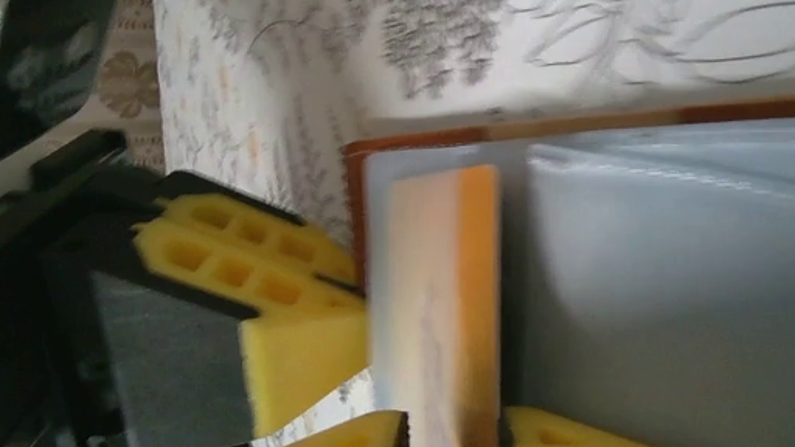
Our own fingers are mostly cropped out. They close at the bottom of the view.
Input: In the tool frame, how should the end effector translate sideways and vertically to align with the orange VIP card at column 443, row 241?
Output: 0.1 centimeters to the left, 2.1 centimeters up.
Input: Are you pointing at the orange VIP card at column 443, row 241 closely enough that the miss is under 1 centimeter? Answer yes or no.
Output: No.
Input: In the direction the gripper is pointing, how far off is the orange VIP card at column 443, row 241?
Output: About 2.4 centimeters.
